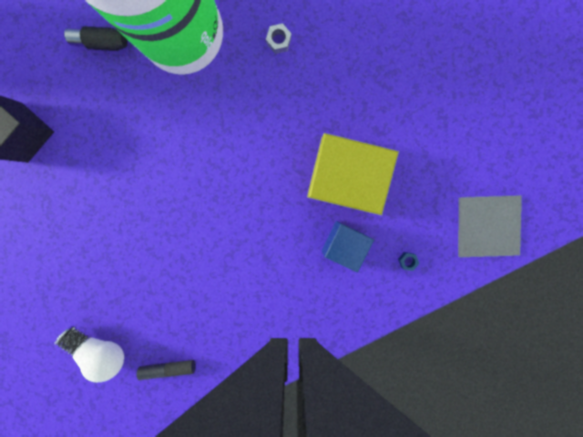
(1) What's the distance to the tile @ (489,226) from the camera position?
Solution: 0.247 m
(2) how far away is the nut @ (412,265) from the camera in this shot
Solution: 0.249 m
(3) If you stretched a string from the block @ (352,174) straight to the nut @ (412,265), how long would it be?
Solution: 0.088 m
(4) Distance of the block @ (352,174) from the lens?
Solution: 0.224 m
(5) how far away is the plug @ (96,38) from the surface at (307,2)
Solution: 0.153 m
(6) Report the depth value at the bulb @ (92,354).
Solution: 0.235 m
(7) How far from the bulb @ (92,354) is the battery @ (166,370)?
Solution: 0.054 m
